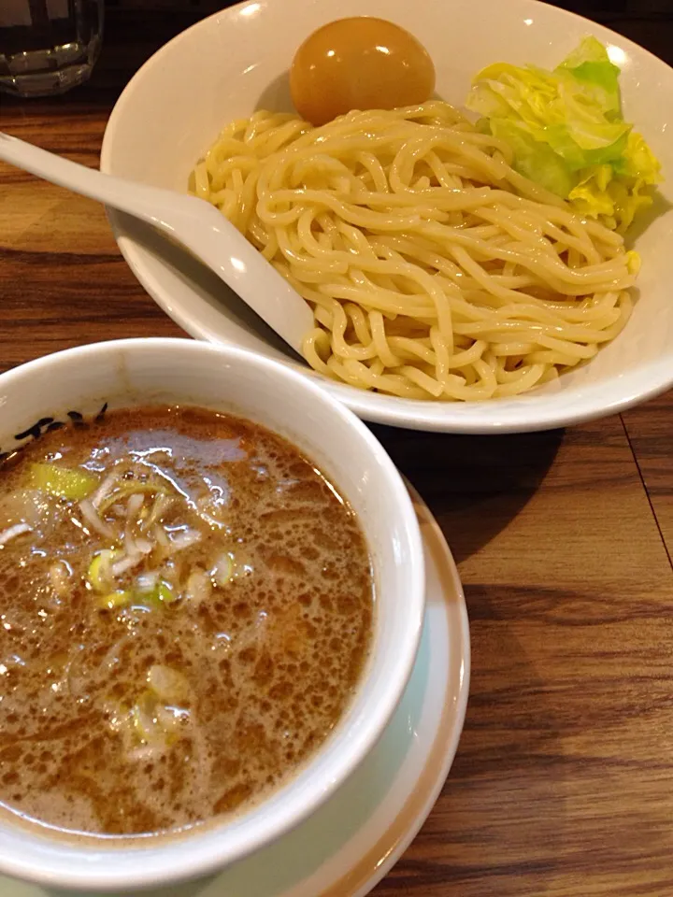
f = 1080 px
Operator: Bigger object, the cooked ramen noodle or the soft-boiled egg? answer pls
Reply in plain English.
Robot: The cooked ramen noodle, in real size.
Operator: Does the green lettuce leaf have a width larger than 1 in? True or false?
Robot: True.
